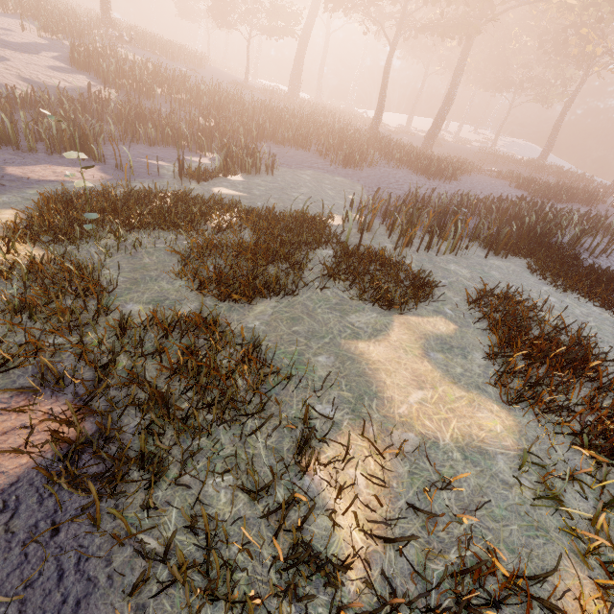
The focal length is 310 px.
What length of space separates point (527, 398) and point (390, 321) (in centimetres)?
231

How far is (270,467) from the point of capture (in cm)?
288

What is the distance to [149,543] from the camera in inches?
89.2

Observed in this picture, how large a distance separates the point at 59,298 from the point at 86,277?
0.49 meters

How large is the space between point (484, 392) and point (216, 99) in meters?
25.2

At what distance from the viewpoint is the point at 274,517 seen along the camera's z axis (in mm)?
2766

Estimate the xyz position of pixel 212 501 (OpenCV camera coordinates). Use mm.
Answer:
(-863, 1774, 2803)

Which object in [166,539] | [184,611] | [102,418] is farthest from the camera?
[102,418]

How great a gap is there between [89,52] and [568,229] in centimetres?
3063

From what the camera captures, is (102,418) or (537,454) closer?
(102,418)

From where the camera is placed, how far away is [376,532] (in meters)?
2.79

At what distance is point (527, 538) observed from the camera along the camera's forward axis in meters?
2.96

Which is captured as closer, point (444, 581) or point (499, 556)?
point (444, 581)

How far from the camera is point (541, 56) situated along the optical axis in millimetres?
44438

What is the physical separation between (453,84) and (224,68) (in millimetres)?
40735

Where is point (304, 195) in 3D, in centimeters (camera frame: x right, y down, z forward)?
(-10, -474, 1302)

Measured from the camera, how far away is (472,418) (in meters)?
4.09

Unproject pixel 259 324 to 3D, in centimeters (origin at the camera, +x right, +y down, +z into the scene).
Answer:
(-77, 29, 500)

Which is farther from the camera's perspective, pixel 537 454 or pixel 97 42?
pixel 97 42

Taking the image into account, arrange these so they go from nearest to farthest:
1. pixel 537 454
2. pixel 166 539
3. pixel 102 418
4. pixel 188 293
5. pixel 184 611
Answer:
pixel 184 611 < pixel 166 539 < pixel 102 418 < pixel 537 454 < pixel 188 293

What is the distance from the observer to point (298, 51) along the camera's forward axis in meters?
35.8

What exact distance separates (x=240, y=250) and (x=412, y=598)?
6.16 meters

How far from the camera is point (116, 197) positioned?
7.99 metres
